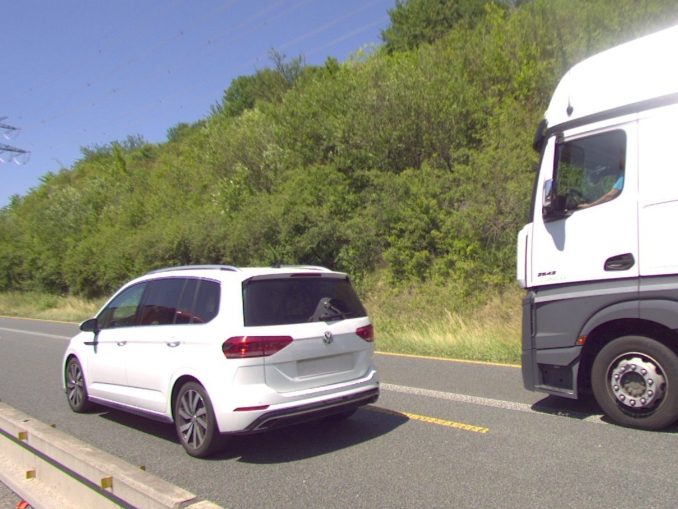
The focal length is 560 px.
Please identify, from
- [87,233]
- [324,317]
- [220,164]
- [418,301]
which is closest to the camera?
[418,301]

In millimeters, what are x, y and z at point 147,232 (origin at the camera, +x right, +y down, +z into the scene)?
(-9747, -1070, 30416)

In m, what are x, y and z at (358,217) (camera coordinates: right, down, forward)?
(0.70, -1.25, 19.66)

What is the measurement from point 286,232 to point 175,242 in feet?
24.2

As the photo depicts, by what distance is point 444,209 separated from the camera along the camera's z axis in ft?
53.5

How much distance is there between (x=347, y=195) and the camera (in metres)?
19.9

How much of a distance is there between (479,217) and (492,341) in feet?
36.5

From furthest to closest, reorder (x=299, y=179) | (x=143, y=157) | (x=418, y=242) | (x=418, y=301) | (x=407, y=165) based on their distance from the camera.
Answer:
(x=143, y=157) > (x=299, y=179) > (x=407, y=165) > (x=418, y=242) > (x=418, y=301)

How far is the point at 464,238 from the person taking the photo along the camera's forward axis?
16131mm

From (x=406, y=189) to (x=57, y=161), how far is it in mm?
55741

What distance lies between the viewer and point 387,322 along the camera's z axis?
344 cm

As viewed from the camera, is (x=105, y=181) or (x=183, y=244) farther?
(x=105, y=181)

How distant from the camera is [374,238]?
1797 cm

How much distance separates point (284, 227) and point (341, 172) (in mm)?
3767

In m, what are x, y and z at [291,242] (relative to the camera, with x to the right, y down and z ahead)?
(-1.62, -0.39, 20.01)

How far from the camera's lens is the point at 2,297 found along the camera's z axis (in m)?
48.0

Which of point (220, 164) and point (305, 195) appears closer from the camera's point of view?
point (305, 195)

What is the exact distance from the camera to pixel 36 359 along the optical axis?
12.6 m

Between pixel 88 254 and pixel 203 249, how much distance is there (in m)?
13.2

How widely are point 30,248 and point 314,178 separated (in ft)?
93.2

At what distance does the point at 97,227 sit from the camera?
124 feet

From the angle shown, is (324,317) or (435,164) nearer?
(324,317)

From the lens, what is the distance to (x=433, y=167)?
1785cm
